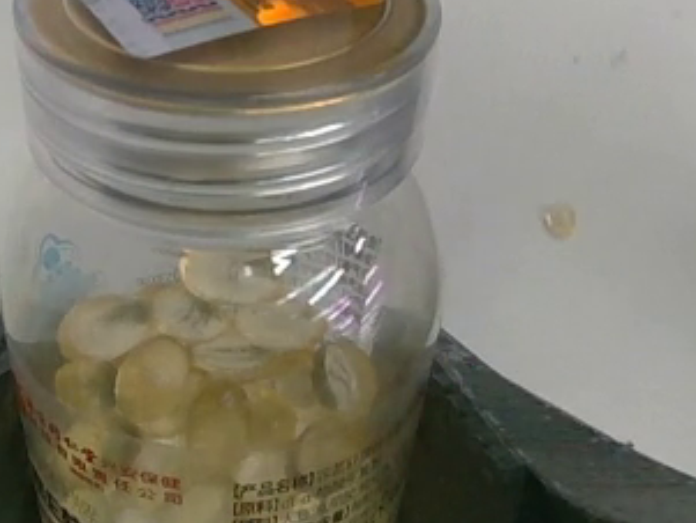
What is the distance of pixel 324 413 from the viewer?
0.296 ft

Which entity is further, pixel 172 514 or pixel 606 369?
pixel 606 369

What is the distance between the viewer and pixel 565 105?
41.7 cm

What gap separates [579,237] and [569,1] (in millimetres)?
144

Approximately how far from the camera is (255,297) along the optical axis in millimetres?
82

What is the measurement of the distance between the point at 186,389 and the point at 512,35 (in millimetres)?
376

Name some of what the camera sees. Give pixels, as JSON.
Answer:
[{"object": "clear plastic bottle", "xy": [223, 204]}]

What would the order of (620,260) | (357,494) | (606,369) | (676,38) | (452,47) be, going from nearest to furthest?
(357,494), (606,369), (620,260), (452,47), (676,38)

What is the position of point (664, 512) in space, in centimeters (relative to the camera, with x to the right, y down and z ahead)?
(2.3, 1.8, 7.1)

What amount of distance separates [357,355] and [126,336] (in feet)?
0.073

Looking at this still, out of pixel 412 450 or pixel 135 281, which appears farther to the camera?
pixel 412 450

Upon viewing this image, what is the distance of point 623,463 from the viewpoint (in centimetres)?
8.7

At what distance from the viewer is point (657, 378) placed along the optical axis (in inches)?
14.00

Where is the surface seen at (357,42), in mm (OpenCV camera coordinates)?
(1, -18, 76)

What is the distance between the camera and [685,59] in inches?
18.22

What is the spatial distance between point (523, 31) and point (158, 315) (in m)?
0.383

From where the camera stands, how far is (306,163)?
0.073 m

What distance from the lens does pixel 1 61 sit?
327 mm
